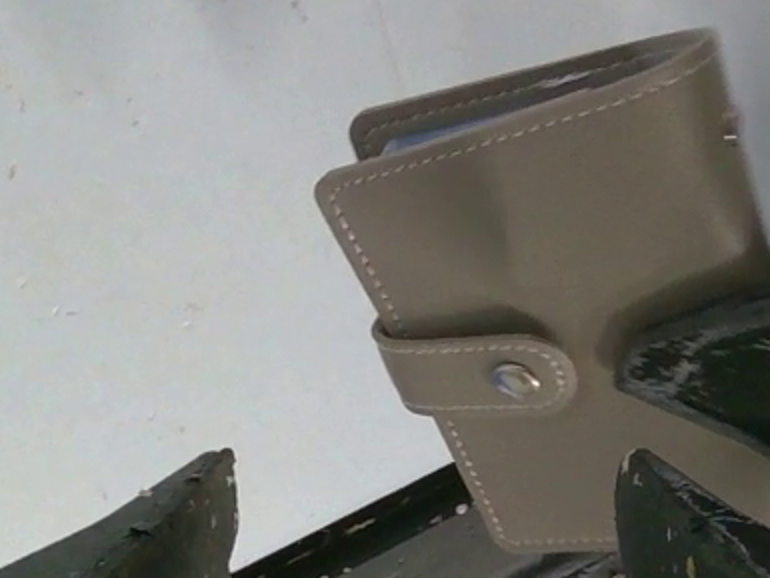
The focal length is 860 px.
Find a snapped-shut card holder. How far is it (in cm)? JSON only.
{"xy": [559, 247], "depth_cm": 16.1}
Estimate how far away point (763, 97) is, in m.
0.406
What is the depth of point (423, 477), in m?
0.357
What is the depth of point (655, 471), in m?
0.134
